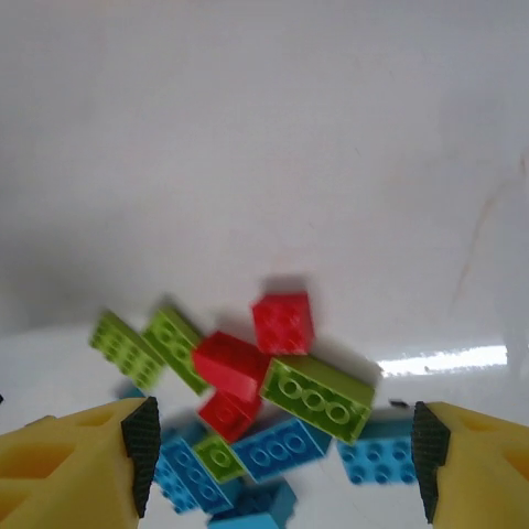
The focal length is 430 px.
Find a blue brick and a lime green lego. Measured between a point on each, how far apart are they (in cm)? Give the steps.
Blue brick: at (378, 457), depth ≈ 25.9 cm
Lime green lego: at (302, 385), depth ≈ 26.5 cm
Difference in the image plane ≈ 6.2 cm
Depth difference = 26.5 − 25.9 = 0.6 cm
Distance = √(difference in the image plane² + depth difference²) = √(6.2² + 0.6²) = 6.2 cm
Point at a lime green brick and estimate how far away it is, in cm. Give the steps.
Position in the image: (214, 452)
Edges: (204, 439), (232, 477)
Size in pixels = √((232 − 204)² + (477 − 439)²) = 47 px
Actual size ≈ 3.5 cm
Depth = focal length × actual size / size in pixels = 430 × 3.5 / 47 = 32.0 cm
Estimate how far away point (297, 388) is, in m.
0.270
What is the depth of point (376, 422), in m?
0.273
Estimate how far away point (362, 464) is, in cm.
26.7
